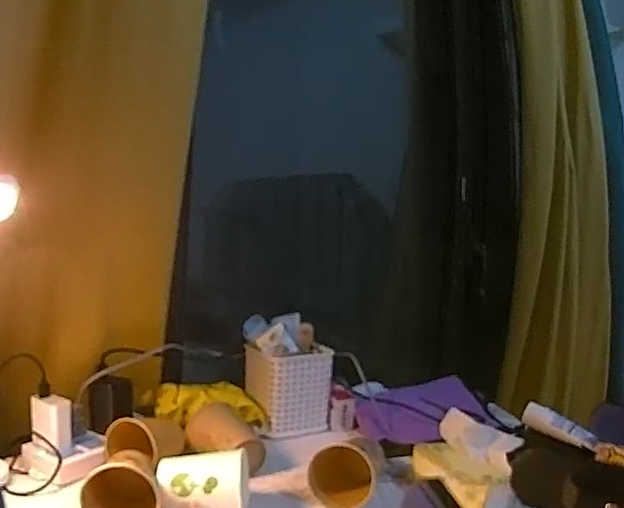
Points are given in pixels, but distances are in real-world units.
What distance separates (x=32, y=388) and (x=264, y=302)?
47.9 cm

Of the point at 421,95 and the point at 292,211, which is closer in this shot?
the point at 292,211

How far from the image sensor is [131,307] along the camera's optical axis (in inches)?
24.36

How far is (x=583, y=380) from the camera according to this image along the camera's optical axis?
1173 mm

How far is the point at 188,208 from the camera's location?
29.95 inches

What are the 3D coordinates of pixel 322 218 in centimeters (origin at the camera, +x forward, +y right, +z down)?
(110.6, 2.2, -7.2)

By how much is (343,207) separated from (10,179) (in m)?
0.833

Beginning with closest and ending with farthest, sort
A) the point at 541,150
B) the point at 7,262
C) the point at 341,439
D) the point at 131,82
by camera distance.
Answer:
the point at 7,262 → the point at 131,82 → the point at 341,439 → the point at 541,150

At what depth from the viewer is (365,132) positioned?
1.260 m

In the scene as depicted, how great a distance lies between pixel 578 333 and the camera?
3.913 ft

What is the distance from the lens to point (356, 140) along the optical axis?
4.074 ft

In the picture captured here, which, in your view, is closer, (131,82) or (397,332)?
(131,82)

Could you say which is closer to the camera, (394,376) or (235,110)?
(235,110)

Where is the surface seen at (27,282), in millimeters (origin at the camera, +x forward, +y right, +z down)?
(543, -317, 25)

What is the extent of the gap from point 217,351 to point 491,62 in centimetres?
102.1

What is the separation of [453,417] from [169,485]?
1.052 feet

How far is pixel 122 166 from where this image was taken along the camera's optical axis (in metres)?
0.582

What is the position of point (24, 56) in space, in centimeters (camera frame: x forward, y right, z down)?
(49.3, -29.2, -22.6)

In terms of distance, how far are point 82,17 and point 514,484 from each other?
611 millimetres

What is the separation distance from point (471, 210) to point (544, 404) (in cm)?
49.3

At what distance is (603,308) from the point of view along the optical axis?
118.3 centimetres

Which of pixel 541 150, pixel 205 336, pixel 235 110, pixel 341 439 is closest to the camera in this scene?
pixel 341 439

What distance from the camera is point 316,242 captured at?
1100mm
